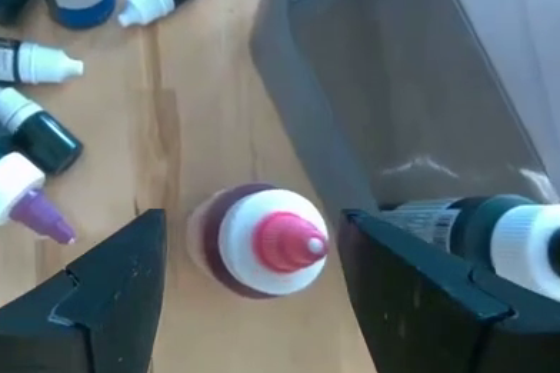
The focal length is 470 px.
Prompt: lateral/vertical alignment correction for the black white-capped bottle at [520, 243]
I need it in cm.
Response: 7 right, 1 down

